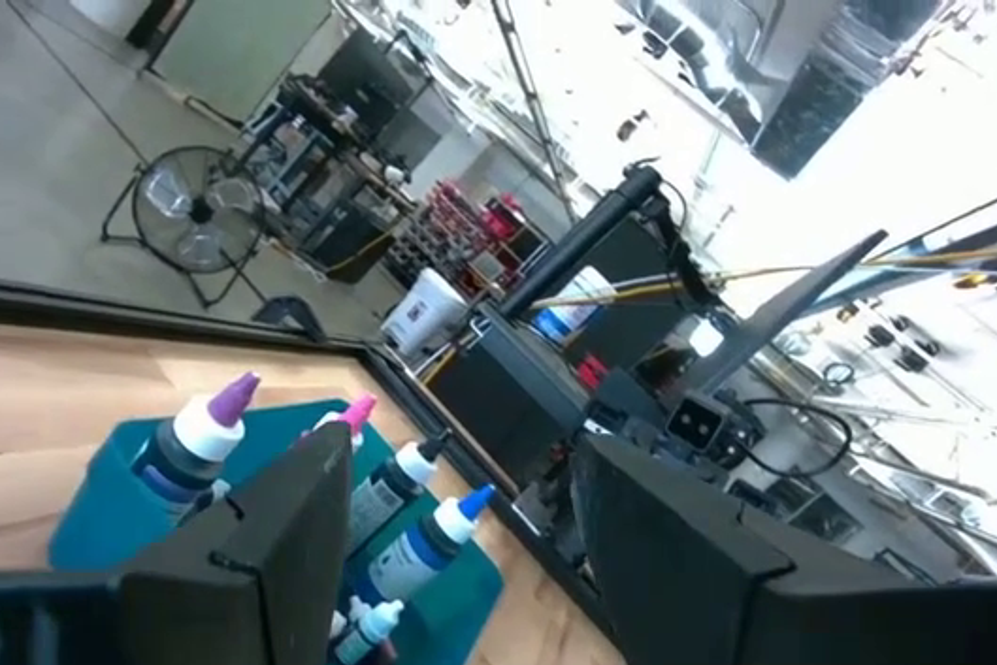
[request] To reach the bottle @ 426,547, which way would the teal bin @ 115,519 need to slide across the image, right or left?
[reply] Right.
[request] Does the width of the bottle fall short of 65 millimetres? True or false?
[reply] True.
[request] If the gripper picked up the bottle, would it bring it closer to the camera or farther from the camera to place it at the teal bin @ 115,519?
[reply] Closer.
